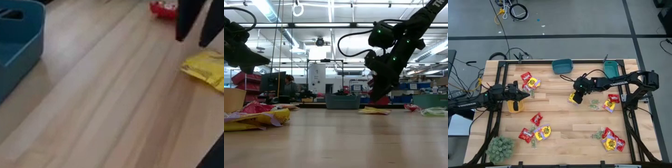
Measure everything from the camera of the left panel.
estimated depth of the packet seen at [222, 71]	41 centimetres
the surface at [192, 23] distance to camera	42 centimetres
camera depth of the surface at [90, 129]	34 centimetres
